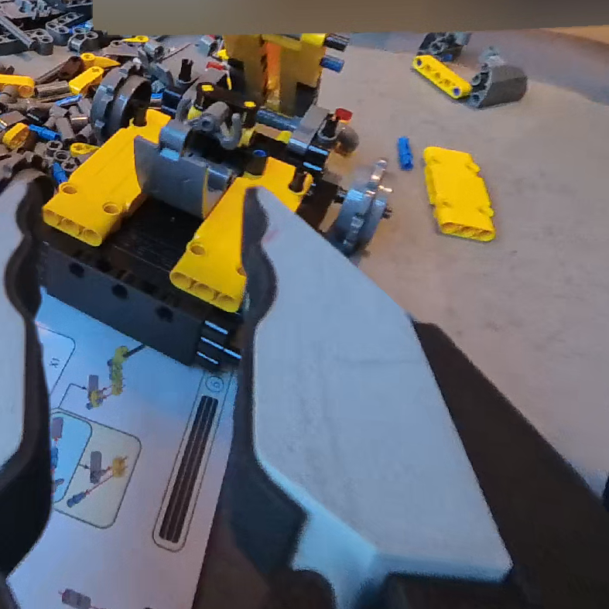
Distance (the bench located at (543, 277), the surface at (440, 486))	23.7 centimeters.
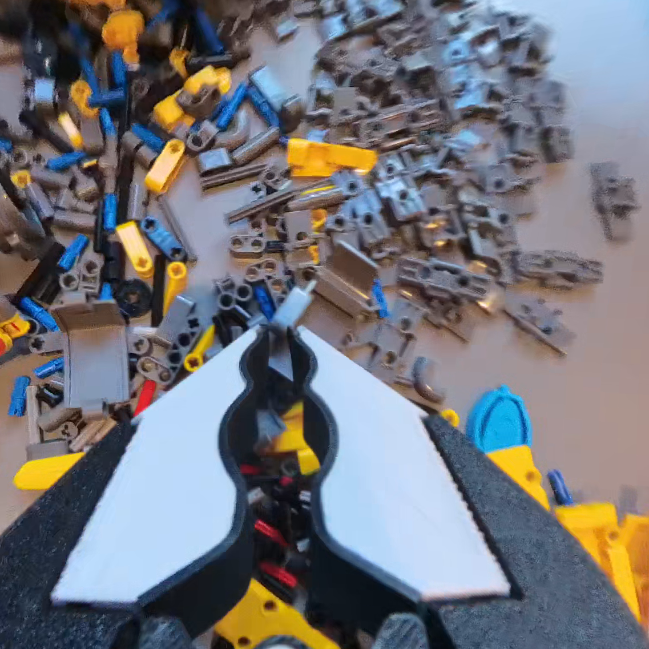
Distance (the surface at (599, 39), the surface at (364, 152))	15.0 centimeters.
